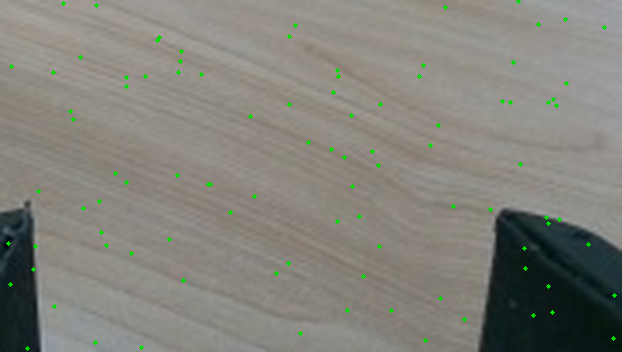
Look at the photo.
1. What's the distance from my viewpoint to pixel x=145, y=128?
8.7 inches.
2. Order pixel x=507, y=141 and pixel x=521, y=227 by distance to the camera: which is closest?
Pixel x=521, y=227.
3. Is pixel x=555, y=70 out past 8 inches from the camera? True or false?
True.
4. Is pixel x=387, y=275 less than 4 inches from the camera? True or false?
False.
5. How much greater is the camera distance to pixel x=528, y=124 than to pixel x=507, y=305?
5.7 inches.
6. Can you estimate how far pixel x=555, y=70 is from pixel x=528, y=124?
1.1 inches.
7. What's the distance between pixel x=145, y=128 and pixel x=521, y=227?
5.7 inches.
